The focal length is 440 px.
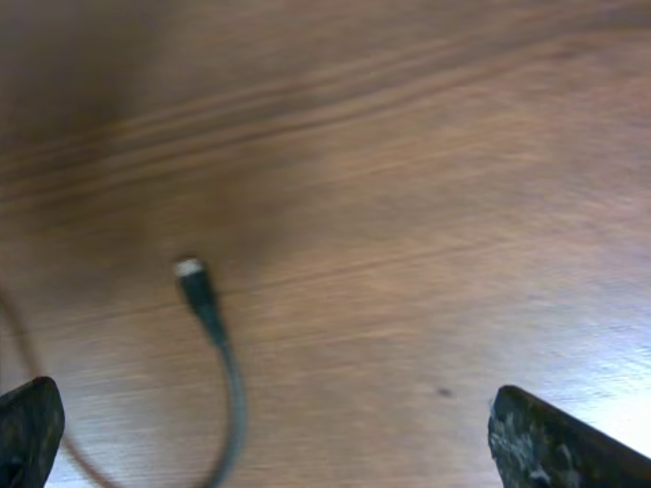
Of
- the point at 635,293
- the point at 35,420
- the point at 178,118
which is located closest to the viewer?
the point at 35,420

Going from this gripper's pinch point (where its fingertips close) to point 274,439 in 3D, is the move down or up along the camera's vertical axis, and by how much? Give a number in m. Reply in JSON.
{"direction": "down", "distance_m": 0.063}

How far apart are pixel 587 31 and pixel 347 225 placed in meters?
0.134

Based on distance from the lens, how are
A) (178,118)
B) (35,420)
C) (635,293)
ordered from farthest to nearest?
1. (178,118)
2. (635,293)
3. (35,420)

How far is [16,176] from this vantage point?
24.1 centimetres

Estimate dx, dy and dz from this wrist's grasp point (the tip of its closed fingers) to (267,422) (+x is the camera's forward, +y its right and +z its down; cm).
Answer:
(12.4, -1.9, 5.5)

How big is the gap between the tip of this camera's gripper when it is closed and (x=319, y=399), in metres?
0.128

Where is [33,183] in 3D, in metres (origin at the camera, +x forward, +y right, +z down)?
(0.240, -0.171, -0.035)

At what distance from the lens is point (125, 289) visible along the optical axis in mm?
230

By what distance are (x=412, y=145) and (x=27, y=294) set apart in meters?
0.228

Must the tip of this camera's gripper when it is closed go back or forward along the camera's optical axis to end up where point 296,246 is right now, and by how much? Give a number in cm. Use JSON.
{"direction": "forward", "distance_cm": 12.4}

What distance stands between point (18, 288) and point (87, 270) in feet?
0.158

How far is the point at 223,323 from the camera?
0.222m

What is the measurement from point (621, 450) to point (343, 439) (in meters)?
0.160

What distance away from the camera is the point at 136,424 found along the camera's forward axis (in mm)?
228

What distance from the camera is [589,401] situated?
0.200 m

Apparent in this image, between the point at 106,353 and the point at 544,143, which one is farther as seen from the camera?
the point at 106,353

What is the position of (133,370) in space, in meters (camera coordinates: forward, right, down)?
(0.228, -0.104, 0.069)

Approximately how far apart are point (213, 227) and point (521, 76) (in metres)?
0.161

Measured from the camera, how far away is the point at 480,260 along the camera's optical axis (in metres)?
0.207

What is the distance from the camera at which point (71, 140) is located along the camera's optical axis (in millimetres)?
237

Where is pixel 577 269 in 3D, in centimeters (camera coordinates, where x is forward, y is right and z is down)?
(20.2, 10.8, 1.1)

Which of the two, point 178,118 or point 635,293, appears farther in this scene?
point 178,118

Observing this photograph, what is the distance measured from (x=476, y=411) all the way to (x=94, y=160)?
23.4cm

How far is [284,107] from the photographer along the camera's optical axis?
0.221m

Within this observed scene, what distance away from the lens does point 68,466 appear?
0.763 ft
